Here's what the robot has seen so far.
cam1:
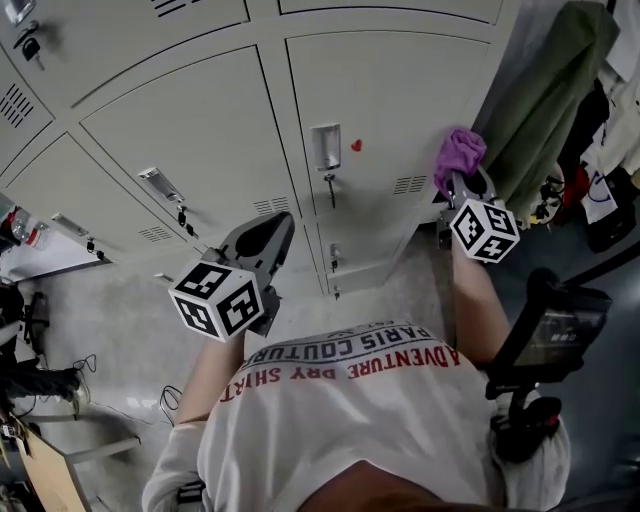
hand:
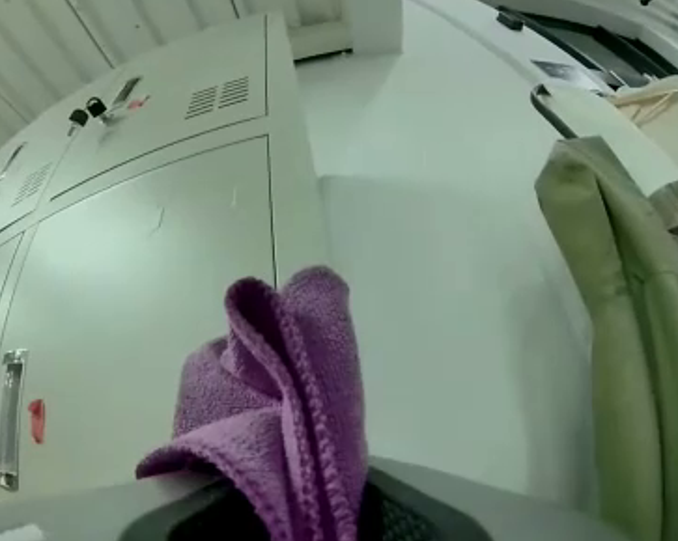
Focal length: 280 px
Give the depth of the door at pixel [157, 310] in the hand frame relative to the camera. 5.8 inches
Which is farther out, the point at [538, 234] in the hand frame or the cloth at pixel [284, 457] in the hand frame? the point at [538, 234] in the hand frame
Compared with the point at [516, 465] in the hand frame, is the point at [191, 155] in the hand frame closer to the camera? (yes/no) yes
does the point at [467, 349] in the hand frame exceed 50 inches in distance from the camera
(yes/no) no
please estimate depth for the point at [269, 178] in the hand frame 7.6 inches
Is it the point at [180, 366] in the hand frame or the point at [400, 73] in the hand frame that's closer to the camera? the point at [180, 366] in the hand frame
